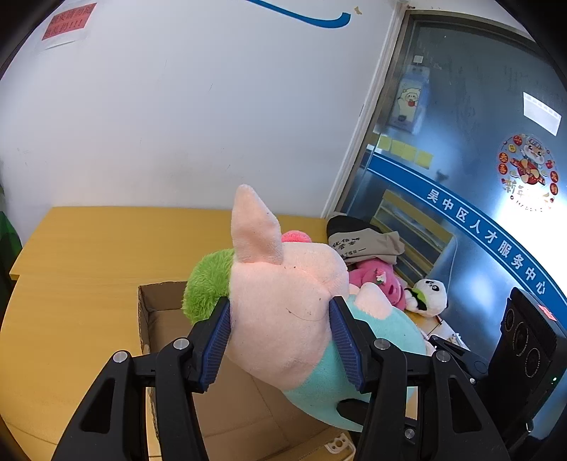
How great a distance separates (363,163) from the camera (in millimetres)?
1034

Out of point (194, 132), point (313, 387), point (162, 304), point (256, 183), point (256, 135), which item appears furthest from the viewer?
point (256, 183)

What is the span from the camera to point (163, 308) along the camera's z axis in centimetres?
38.8

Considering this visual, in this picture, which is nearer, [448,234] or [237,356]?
[237,356]

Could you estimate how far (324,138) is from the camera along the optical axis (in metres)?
0.893

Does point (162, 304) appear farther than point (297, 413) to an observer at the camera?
Yes

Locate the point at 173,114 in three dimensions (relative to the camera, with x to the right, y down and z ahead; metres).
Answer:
(-0.362, -0.439, 0.575)

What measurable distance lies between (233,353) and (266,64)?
868 mm

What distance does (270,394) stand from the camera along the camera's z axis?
0.318 meters

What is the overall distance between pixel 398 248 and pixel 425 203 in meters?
0.308

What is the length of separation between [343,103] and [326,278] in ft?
3.259

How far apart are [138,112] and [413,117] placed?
3.776ft

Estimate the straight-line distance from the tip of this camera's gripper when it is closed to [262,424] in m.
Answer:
0.291

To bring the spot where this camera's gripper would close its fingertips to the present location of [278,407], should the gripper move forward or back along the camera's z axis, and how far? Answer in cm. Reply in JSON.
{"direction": "forward", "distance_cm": 16.8}

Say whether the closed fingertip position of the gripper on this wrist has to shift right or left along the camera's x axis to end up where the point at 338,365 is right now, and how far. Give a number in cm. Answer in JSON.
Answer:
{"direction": "right", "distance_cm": 3.5}

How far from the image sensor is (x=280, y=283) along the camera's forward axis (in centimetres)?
12.3

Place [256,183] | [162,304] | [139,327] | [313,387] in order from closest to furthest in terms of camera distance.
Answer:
1. [313,387]
2. [139,327]
3. [162,304]
4. [256,183]

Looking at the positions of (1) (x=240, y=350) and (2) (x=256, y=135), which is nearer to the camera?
(1) (x=240, y=350)

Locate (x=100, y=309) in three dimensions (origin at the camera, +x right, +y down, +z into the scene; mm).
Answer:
(-374, 134, 321)

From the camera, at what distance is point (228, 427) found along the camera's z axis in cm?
24.3

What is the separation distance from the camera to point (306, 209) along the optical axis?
1.090 metres

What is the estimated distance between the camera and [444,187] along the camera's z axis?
698 mm

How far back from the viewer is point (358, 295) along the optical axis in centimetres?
14.1

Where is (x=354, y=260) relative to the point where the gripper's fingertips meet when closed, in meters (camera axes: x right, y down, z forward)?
(0.256, 0.018, 0.597)

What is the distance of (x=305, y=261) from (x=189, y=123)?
28.71 inches

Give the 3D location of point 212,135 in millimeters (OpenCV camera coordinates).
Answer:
(-245, -392, 686)

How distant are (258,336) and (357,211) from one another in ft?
3.683
